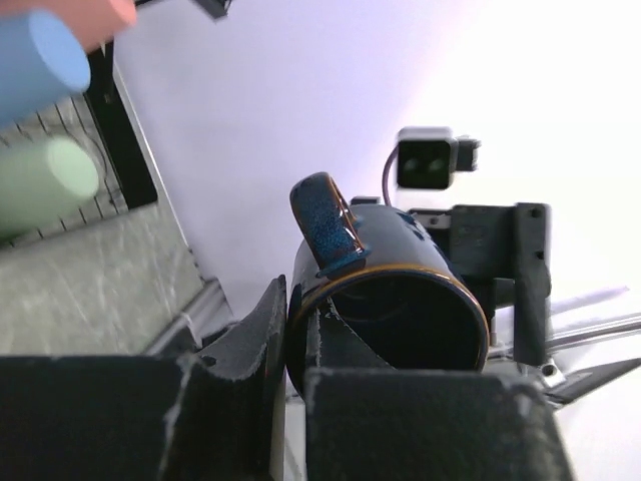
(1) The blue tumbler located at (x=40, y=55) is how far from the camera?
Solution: 28.6 centimetres
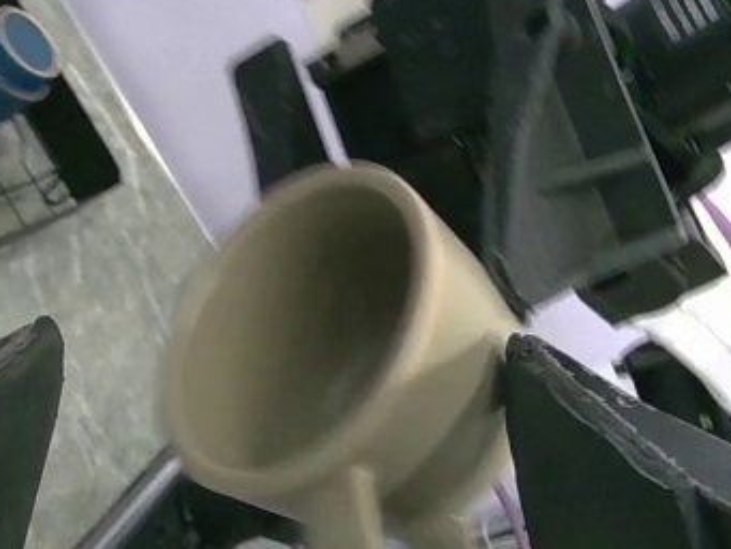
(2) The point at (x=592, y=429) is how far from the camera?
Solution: 10.2 centimetres
